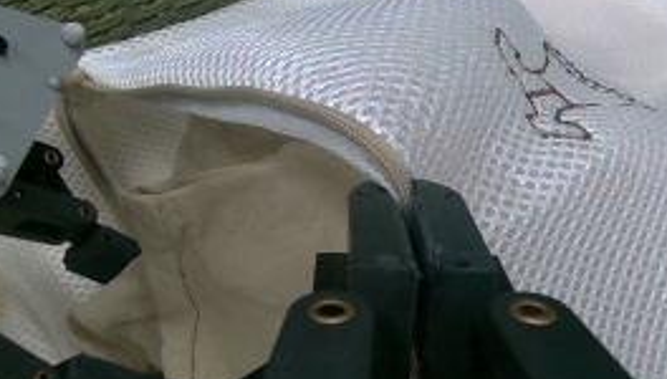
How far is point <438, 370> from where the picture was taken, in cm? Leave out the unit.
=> 8.0
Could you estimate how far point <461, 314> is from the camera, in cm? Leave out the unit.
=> 7.9
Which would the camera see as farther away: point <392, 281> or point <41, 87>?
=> point <41, 87>
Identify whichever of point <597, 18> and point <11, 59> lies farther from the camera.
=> point <597, 18>
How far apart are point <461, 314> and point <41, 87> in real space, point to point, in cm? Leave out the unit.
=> 10.3
